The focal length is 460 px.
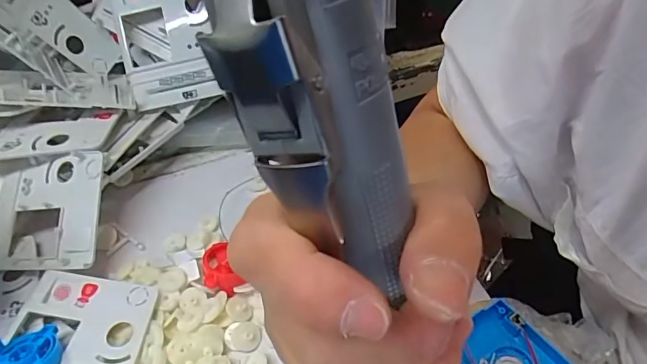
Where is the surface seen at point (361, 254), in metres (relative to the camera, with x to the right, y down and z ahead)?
(0.010, 0.020, 0.123)

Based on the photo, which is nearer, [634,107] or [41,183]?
[634,107]

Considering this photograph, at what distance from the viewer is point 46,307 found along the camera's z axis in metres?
0.385

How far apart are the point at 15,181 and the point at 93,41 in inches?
7.74

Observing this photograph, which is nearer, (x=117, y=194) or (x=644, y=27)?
(x=644, y=27)

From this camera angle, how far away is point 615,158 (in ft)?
0.913

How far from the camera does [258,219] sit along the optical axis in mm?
121

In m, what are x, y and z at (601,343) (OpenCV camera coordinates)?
(0.199, 0.115, 0.319)

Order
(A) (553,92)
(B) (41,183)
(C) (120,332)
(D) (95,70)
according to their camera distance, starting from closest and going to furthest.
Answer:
1. (A) (553,92)
2. (C) (120,332)
3. (B) (41,183)
4. (D) (95,70)

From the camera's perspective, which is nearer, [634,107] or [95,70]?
[634,107]

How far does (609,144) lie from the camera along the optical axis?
279 millimetres

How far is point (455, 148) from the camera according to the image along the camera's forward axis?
325 mm

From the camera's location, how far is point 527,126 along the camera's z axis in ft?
0.947

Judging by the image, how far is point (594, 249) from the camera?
0.313 metres

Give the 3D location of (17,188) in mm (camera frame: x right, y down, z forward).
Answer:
(-300, 7, 455)

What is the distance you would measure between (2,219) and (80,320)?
152 mm

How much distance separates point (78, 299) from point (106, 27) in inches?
12.67

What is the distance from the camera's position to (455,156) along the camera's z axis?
1.054 ft

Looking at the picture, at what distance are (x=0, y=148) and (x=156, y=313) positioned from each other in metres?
0.237

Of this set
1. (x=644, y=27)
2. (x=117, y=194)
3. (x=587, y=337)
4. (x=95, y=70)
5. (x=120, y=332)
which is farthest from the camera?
(x=95, y=70)

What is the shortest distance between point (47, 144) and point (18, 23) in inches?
7.55

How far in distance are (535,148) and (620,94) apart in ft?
0.187

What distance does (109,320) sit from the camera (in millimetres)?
376
